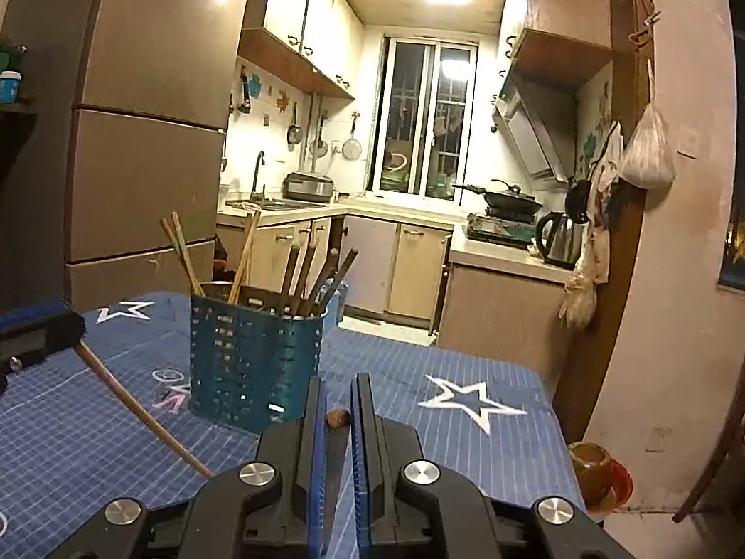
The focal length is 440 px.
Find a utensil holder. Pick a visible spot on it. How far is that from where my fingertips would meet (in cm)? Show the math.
Where the fingertips would meet: pixel (339, 393), depth ≈ 12.9 cm
Utensil holder: pixel (252, 360), depth ≈ 41.7 cm
Forward = object depth - fingertip depth = 41.7 - 12.9 = 28.8 cm
Right of the fingertips ≈ -8.2 cm
Down from the fingertips ≈ 5.0 cm
Straight-line distance = sqrt(forward^2 + right^2 + down^2) = sqrt(28.8^2 + (-8.2)^2 + 5.0^2) = 30.4 cm
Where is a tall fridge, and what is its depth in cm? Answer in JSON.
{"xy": [125, 11], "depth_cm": 79.3}
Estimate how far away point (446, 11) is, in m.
2.668
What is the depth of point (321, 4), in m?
2.298
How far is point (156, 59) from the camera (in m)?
0.937
